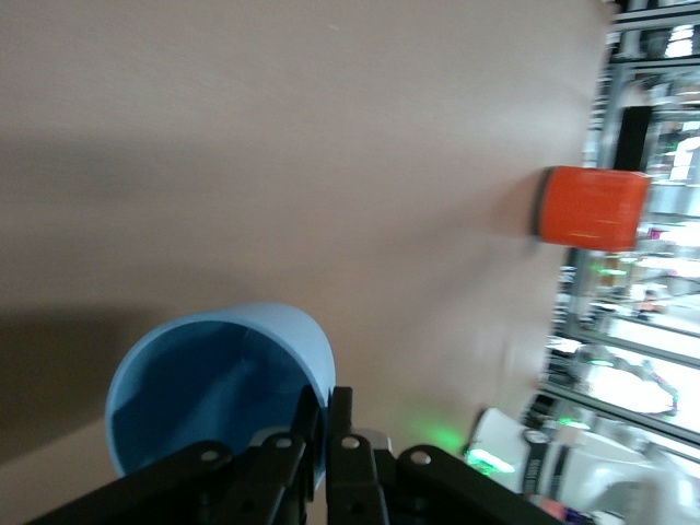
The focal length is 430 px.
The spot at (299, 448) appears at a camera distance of 0.117 metres.
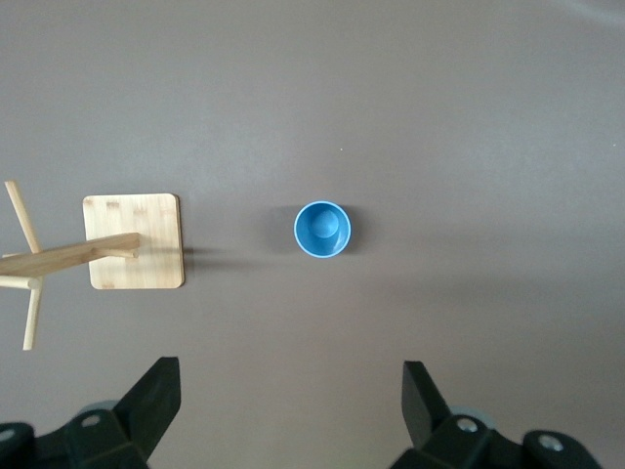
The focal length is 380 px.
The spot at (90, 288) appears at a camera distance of 0.656 metres.
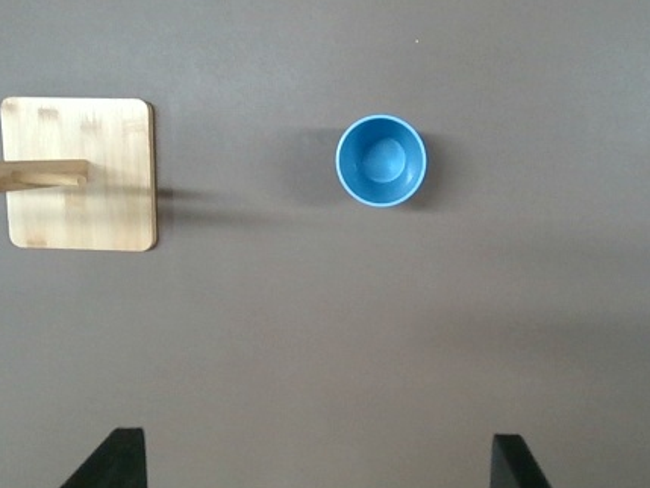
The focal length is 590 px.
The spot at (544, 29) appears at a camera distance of 0.572 metres.
